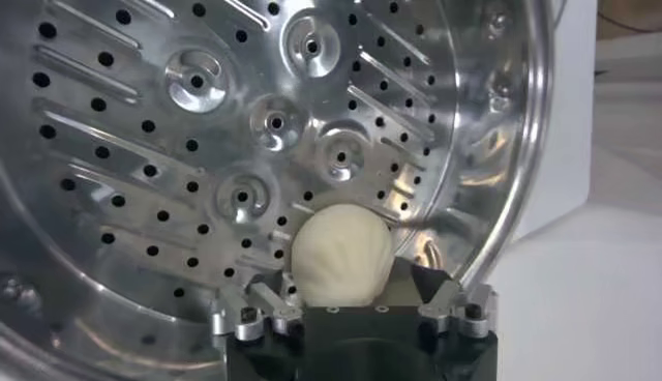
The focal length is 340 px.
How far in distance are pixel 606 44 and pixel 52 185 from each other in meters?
1.453

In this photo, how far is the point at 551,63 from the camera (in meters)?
0.203

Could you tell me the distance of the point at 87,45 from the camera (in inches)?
6.54

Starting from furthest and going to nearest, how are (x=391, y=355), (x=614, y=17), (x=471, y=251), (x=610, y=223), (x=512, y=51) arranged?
(x=614, y=17) > (x=610, y=223) > (x=471, y=251) > (x=512, y=51) > (x=391, y=355)

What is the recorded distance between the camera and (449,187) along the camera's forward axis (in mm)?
259

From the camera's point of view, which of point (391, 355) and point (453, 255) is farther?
point (453, 255)

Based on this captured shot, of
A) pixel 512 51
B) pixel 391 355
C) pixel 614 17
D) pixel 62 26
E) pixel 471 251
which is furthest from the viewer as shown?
pixel 614 17

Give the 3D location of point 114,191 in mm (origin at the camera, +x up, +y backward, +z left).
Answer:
(3, -186, 120)

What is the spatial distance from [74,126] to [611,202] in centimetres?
76.0

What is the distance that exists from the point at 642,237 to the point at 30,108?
0.711 meters

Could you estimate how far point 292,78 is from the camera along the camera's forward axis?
20.9 cm

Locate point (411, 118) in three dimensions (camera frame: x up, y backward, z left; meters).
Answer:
(0.056, -0.245, -0.056)

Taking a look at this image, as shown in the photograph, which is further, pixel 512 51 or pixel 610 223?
pixel 610 223

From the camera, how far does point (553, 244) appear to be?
0.538 metres

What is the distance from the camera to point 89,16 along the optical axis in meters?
0.164

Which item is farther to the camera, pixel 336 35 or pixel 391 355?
pixel 336 35

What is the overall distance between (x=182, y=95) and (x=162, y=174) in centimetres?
4.6

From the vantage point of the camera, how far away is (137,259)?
9.10 inches

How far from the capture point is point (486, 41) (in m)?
0.217

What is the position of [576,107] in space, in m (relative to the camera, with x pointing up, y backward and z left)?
(0.140, -0.526, -0.379)

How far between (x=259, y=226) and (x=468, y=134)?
0.530 feet

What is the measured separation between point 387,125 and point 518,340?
33.6 centimetres

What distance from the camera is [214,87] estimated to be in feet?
0.635
